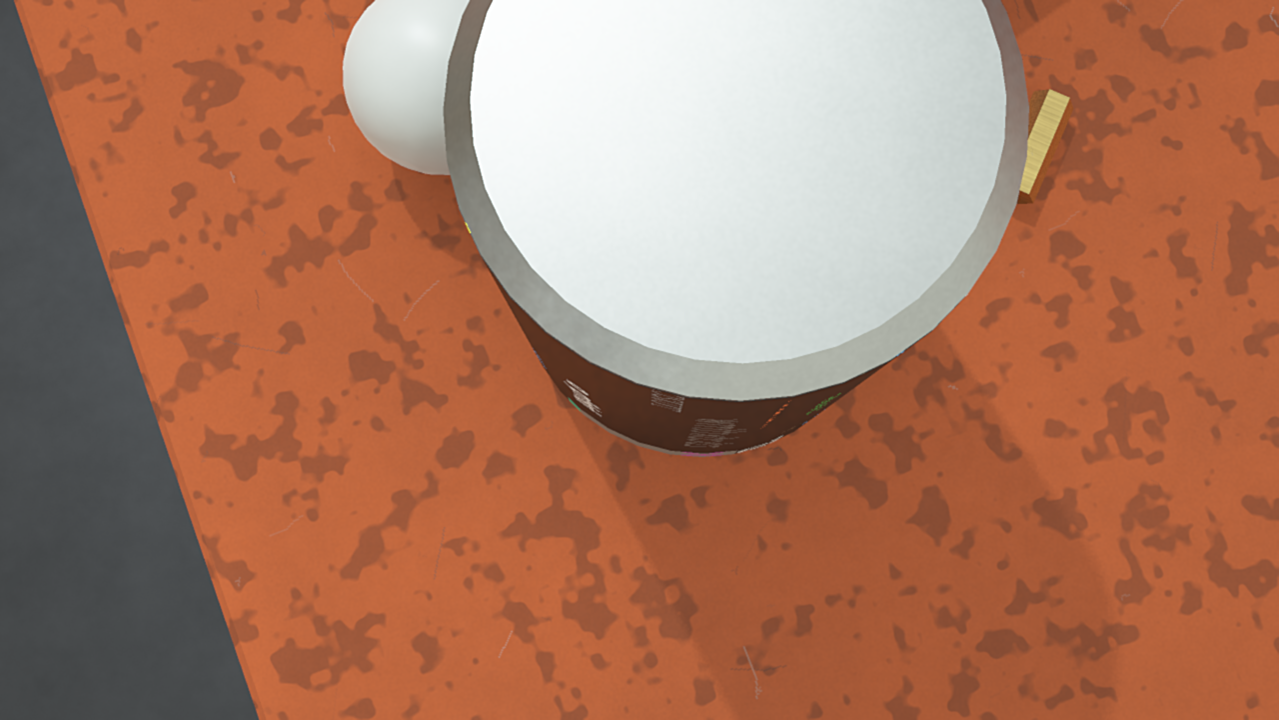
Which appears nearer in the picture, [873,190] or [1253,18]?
[873,190]

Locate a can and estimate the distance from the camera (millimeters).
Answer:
(731, 194), 155 millimeters

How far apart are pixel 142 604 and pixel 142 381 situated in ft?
0.635

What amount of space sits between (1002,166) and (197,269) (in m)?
0.176

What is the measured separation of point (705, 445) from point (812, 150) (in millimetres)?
82

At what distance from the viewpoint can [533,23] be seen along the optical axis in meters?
0.158

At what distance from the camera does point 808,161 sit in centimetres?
15.6

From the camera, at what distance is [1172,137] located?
270 mm

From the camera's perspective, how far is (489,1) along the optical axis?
0.159m

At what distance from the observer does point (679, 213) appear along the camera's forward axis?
15.5 centimetres

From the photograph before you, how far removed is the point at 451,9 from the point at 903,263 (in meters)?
0.119

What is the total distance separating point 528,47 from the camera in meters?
0.158

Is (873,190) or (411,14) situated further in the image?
(411,14)

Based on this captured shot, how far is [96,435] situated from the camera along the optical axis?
1.116 metres

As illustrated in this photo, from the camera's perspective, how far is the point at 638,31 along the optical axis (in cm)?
15.8

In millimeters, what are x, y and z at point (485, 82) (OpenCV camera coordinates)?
(-19, -34, 157)

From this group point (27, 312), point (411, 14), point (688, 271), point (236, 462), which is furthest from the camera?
point (27, 312)

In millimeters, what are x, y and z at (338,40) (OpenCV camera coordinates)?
(-65, -69, 273)
